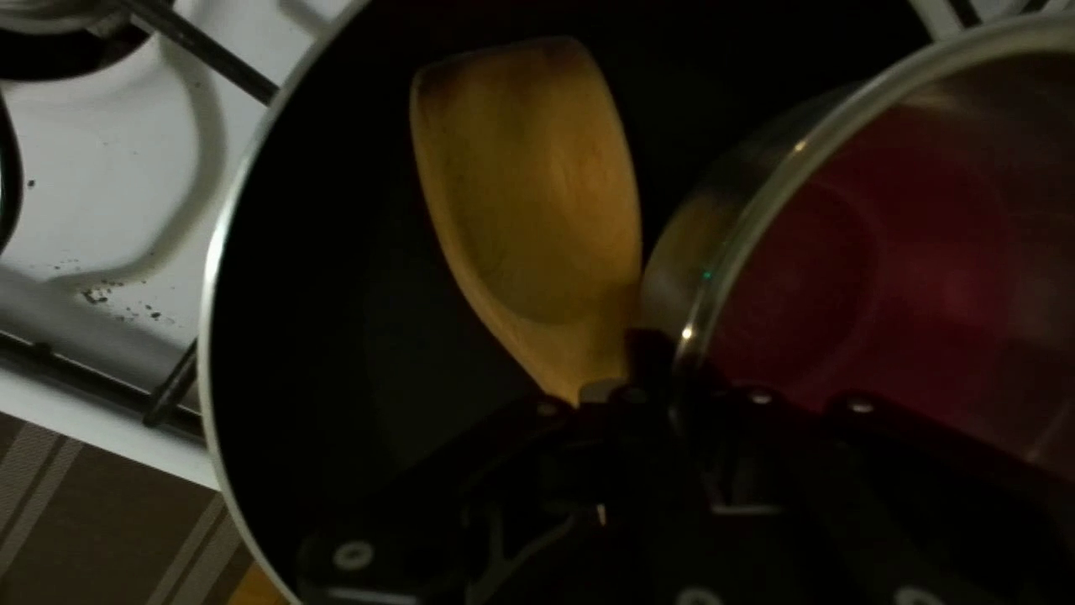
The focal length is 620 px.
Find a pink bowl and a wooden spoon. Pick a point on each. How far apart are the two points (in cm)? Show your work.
Pink bowl: at (915, 277), depth ~ 22.3 cm
Wooden spoon: at (537, 185), depth ~ 20.8 cm
Difference in the image plane ~ 14.0 cm
Depth difference = 22.3 - 20.8 = 1.5 cm
Straight-line distance = sqrt(difference in the image plane**2 + depth difference**2) = sqrt(14.0**2 + 1.5**2) = 14.1 cm
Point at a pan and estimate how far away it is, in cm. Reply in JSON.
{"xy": [336, 328], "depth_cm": 20.3}
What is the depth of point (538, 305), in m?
0.209
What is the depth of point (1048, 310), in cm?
20.6
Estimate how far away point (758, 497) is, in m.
0.105
